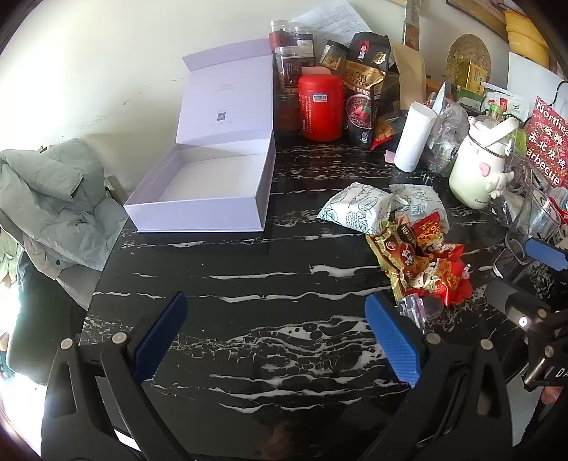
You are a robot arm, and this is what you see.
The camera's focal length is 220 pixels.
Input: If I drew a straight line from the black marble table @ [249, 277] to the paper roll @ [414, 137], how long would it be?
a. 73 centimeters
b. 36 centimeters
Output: b. 36 centimeters
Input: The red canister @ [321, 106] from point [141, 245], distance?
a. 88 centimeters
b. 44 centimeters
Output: b. 44 centimeters
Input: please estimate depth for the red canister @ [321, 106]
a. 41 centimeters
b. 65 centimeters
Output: a. 41 centimeters
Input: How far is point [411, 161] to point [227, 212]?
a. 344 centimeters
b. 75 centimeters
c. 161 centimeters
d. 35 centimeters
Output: d. 35 centimeters
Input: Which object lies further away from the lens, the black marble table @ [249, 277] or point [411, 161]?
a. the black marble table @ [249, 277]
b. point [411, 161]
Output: b. point [411, 161]
